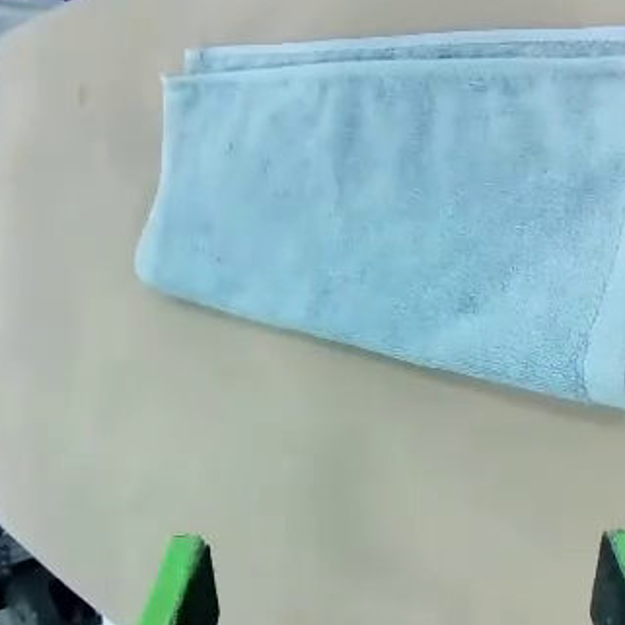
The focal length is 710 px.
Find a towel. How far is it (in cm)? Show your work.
Position in the image: (425, 205)
Edge pixels: (388, 358), (434, 34)
Span in pixels = sqrt((434 - 388)^2 + (358 - 34)^2) = 327 px
Real span: about 17.7 cm
Distance from the camera = focal length * real span / span in pixels = 710 * 17.7 / 327 = 38.4 cm
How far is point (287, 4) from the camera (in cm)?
40.4
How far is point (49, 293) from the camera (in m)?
0.627
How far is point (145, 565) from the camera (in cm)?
57.9
